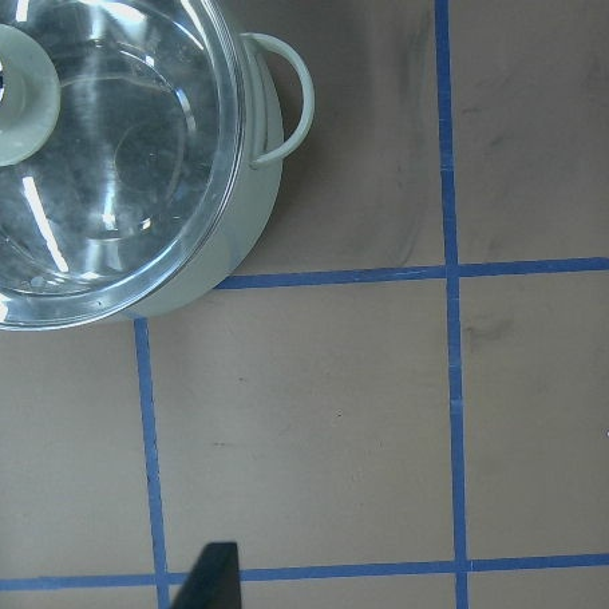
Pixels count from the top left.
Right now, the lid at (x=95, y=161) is 0.30 metres from the gripper tips.
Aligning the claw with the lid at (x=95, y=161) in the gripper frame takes 0.17 metres to the left and 0.13 metres up.
